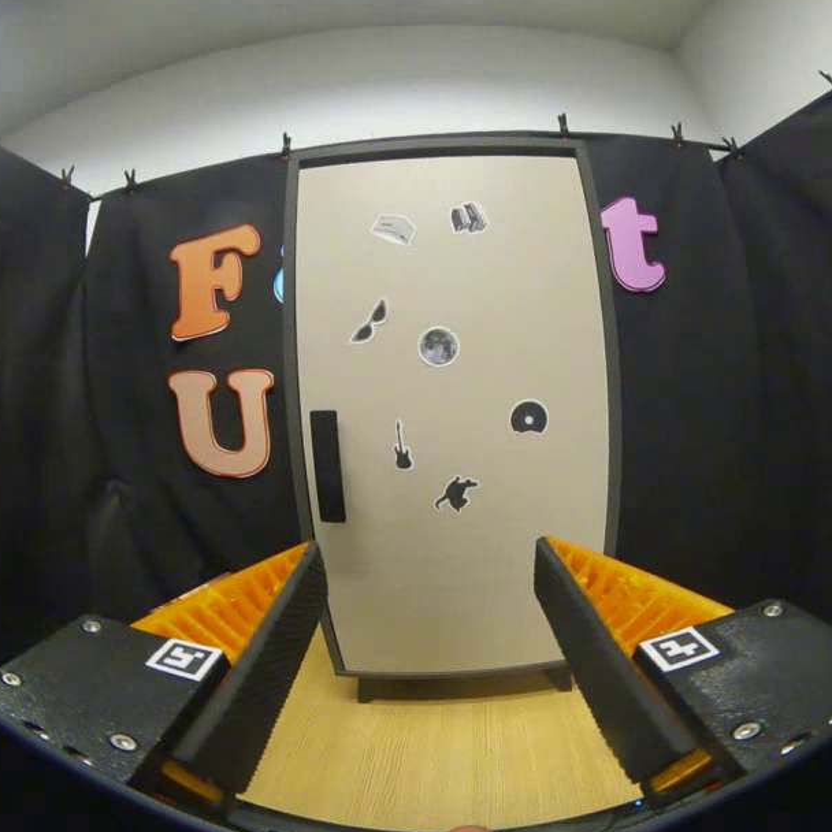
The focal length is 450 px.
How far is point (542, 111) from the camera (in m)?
1.378
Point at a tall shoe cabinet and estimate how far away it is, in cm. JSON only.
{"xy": [450, 412], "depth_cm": 49.3}
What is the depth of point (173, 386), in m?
1.009
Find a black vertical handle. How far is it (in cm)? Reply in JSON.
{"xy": [327, 464], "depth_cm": 47.7}
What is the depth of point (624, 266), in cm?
116.2
